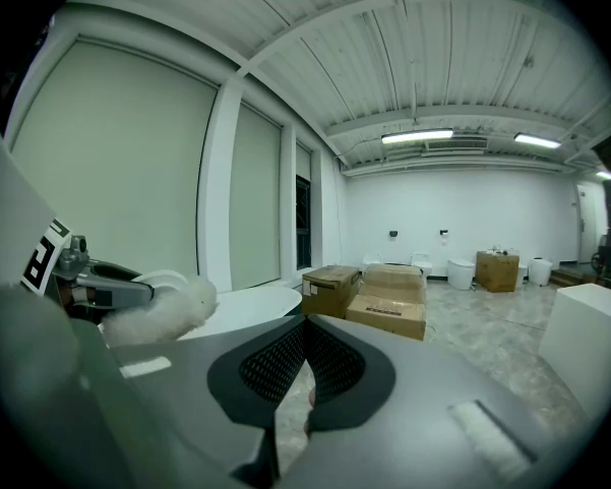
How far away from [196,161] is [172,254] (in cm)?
77.2

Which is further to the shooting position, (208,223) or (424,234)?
(424,234)

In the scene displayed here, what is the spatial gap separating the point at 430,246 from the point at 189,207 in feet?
12.577

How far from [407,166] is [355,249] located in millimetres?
2135

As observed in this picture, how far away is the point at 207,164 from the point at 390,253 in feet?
11.286

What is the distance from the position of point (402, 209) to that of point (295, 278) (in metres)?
2.688

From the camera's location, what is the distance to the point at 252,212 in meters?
1.552

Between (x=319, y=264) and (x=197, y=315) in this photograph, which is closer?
(x=197, y=315)

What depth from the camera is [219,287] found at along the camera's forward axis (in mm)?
1090

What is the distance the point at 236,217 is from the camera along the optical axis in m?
1.394

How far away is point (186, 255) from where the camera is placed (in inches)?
40.19

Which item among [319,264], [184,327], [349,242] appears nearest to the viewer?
[184,327]

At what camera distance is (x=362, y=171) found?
3.083 m

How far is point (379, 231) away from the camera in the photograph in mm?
3191

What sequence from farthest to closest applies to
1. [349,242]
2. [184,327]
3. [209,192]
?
[349,242], [209,192], [184,327]

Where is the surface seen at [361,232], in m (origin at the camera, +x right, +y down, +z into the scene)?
(1.286, -0.281, 3.405)

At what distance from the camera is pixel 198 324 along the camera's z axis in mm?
166

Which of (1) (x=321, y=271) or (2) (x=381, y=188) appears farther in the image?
(2) (x=381, y=188)

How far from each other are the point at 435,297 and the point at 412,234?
4.630 ft

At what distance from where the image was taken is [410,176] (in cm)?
277.4

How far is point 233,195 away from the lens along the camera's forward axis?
1352mm

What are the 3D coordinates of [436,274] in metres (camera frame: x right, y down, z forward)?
(2.701, 0.637, 2.565)

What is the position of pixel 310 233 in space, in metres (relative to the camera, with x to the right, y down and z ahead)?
(0.085, -0.190, 2.589)
